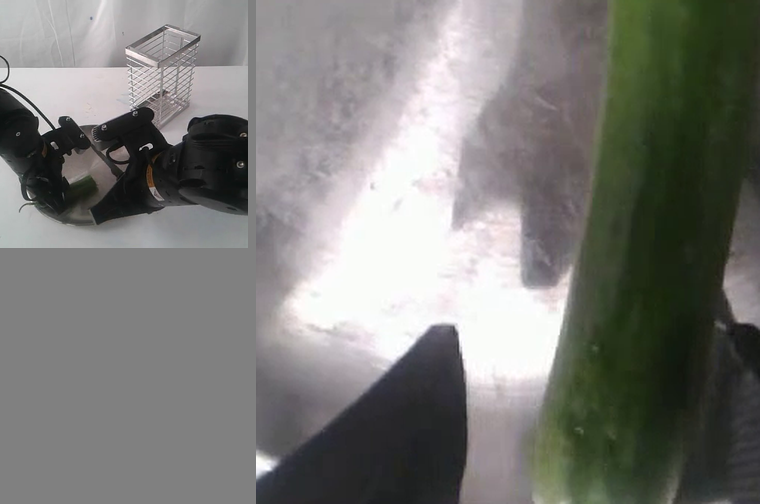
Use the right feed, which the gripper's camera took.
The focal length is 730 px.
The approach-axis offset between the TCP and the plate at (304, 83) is 50 mm.
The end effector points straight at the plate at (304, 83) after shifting 60 mm to the left and 38 mm up.
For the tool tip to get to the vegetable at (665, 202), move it 10 mm to the right, 34 mm up and 8 mm back.
